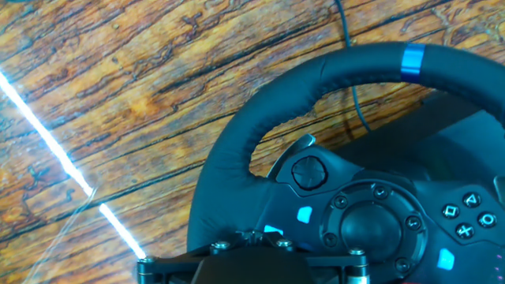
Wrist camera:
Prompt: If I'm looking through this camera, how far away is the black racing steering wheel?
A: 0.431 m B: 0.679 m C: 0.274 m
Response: C: 0.274 m

